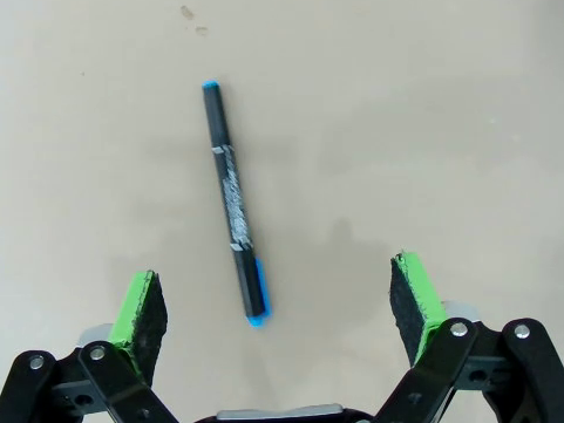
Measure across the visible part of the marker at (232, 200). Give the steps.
Physical span ≈ 13.4 cm
Opposite edges: (206, 82), (261, 325)
Span in the image = √((261 − 206)² + (325 − 82)²) = 249 px
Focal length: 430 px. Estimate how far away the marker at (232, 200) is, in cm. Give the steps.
Depth = focal length × physical span / span in the image = 430 × 13.4 / 249 = 23.1 cm
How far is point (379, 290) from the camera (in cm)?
22.2
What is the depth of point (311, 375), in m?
0.23
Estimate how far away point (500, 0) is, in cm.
20.5
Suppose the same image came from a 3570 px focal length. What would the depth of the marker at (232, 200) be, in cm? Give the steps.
Depth = focal length × physical span / span in the image = 3570 × 13.4 / 249 = 192.1 cm
